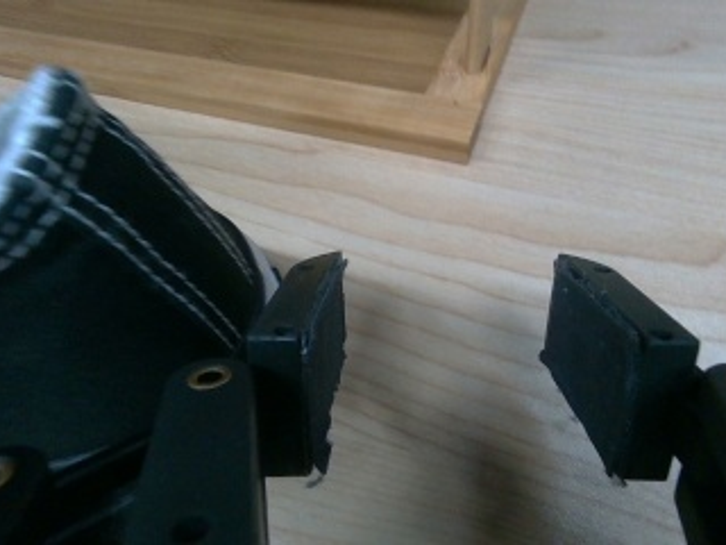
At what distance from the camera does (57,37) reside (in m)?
0.215

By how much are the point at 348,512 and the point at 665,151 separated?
0.147 metres

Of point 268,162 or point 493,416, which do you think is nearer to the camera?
point 493,416

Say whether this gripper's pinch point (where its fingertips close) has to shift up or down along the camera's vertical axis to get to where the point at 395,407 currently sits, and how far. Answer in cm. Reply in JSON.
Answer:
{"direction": "down", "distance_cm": 2.7}

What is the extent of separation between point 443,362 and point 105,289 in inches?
3.13

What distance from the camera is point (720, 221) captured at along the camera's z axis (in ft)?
0.454

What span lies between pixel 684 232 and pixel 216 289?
0.430 feet

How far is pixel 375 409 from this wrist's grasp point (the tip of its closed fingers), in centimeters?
3.2

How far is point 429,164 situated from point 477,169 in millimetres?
16

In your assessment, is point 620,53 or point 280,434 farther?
point 620,53

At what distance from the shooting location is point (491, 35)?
17.0cm

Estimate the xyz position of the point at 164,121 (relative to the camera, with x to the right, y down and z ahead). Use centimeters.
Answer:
(-7.5, -5.7, 19.2)

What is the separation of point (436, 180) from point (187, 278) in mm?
97

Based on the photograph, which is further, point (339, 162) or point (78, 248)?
point (339, 162)

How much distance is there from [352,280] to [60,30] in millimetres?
194

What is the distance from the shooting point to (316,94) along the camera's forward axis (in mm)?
176

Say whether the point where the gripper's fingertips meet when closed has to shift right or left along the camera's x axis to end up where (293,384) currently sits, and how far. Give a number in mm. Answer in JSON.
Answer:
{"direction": "left", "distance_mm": 27}

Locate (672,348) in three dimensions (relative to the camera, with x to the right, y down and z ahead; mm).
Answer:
(43, 10, 65)

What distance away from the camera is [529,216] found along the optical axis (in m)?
0.147

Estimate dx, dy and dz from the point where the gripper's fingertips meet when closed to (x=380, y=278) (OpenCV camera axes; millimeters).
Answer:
(-12, -5, 30)

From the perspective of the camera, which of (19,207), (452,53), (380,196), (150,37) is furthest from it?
(150,37)

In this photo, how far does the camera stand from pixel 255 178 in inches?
6.67

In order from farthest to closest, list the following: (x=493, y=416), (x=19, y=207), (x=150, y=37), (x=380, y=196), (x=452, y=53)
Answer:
(x=150, y=37)
(x=452, y=53)
(x=380, y=196)
(x=493, y=416)
(x=19, y=207)

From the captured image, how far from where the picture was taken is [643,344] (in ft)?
0.216

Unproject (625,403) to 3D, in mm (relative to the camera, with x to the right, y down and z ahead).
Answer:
(38, 19, 69)

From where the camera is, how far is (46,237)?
0.067 metres

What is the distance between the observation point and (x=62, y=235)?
0.223 feet
